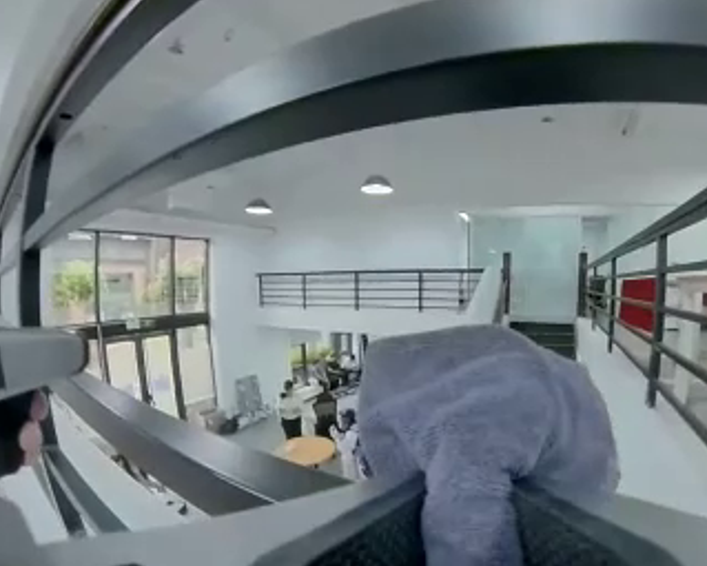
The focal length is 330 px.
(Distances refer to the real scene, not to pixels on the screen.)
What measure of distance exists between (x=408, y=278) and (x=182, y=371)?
571.7 cm

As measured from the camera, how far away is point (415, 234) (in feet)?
23.415

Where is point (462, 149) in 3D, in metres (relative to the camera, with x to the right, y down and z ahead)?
(2.008, -2.677, 6.228)

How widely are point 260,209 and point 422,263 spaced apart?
359.5 centimetres

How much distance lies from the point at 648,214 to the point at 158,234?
33.064 ft

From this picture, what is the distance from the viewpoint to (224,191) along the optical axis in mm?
7711

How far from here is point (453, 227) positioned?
21.833 ft

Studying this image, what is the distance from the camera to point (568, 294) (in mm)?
6446

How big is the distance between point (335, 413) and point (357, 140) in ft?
18.241

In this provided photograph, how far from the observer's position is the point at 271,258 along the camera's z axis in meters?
9.354

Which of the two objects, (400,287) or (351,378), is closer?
(400,287)

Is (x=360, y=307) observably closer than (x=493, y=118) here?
No

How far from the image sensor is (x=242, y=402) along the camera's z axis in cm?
881.4

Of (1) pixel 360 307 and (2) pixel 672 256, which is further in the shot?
(1) pixel 360 307

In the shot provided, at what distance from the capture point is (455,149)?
629.8cm

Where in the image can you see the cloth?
[479,405]

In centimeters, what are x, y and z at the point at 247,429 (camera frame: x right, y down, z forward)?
(-276.6, 350.6, 817.5)

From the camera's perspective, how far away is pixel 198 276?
8.518 m
